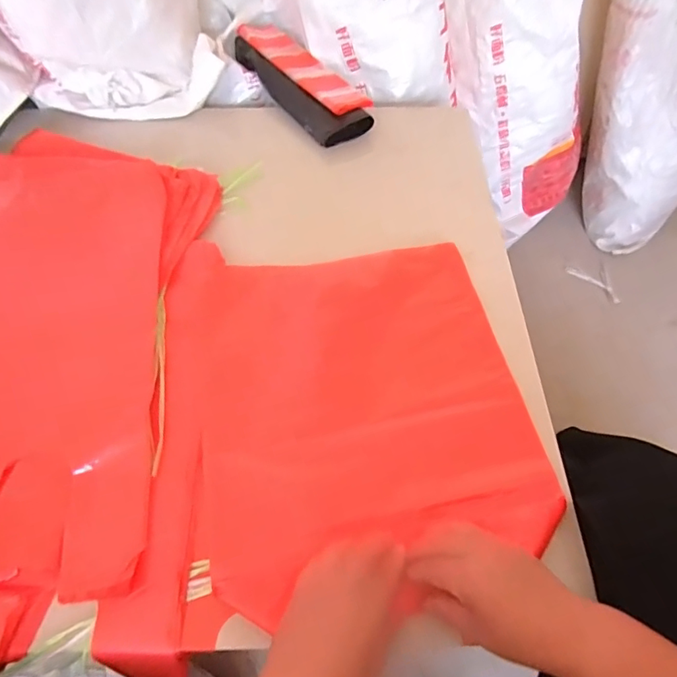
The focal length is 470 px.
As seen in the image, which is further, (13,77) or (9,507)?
(13,77)

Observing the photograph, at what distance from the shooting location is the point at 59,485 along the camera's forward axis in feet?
1.512

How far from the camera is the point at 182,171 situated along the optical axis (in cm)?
68.4

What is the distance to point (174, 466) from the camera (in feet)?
1.591

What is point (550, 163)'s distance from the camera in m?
1.044

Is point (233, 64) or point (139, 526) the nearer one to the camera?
point (139, 526)

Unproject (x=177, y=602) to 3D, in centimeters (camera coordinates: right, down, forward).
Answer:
(-14.6, 23.9, 42.7)

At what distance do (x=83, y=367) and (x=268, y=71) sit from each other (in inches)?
21.90

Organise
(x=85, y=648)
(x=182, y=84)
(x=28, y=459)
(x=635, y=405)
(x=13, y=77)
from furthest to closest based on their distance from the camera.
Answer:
(x=635, y=405), (x=182, y=84), (x=13, y=77), (x=28, y=459), (x=85, y=648)

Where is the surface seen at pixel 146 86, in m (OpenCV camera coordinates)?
(-0.314, -0.413, 0.772)

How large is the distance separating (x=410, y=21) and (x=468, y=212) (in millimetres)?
381

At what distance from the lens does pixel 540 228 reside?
3.911 ft

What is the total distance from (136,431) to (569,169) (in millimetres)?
1067

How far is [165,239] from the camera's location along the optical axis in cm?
61.1

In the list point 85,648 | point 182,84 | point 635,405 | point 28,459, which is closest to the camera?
point 85,648

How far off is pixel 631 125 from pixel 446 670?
1.072 m

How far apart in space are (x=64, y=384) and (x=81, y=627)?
0.827 feet

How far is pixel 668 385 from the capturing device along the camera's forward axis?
1.058 meters

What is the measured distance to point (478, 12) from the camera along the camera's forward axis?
82.9 cm

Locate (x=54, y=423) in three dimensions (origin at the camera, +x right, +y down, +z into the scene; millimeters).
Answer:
(-300, 90, 498)

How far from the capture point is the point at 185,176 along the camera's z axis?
2.245 ft

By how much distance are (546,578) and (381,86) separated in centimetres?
79.4

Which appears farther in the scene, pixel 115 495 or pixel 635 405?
pixel 635 405
